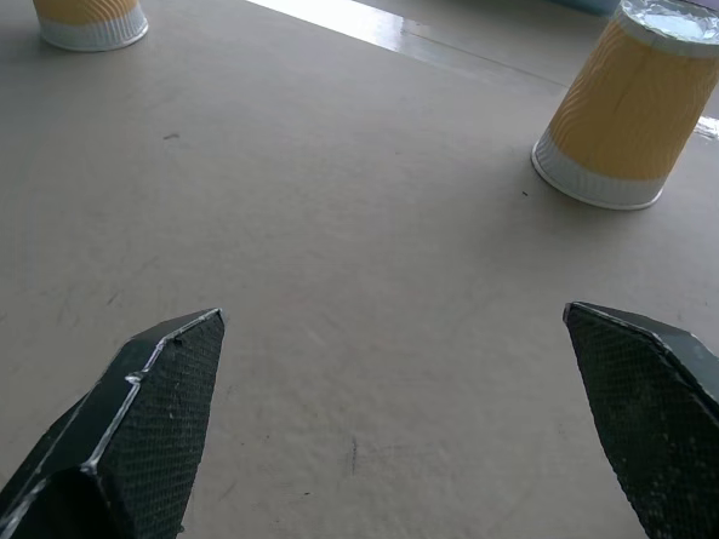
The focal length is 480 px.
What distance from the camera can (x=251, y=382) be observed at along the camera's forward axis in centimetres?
17.2

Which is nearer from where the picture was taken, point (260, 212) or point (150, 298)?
point (150, 298)

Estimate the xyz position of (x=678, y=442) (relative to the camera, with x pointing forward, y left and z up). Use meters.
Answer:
(0.068, -0.045, -0.025)

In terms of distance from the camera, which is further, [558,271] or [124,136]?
[124,136]

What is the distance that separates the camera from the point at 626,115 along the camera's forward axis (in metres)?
0.224

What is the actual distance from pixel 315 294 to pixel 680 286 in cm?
16.1

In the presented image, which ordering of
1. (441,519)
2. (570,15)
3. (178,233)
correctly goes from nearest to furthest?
(441,519)
(178,233)
(570,15)

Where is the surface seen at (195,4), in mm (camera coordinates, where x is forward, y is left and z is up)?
(371, 128, 209)

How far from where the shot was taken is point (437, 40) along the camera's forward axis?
0.358 meters

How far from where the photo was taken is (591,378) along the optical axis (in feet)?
0.308

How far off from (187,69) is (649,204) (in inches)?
11.25

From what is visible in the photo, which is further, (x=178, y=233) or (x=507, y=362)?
(x=178, y=233)

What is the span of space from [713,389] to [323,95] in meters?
0.276

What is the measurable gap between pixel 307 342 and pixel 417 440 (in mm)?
54

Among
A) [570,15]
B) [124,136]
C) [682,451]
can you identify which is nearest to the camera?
[682,451]

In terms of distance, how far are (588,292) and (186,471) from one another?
184mm

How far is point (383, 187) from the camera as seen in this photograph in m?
0.247

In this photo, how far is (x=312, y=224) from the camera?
0.740 feet

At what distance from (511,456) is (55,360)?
16.4 centimetres

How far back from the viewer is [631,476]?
0.260 ft

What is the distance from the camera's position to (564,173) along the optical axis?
252 mm

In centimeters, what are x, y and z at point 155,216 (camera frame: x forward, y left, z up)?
(22.4, 9.6, 2.5)

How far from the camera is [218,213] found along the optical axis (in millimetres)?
227
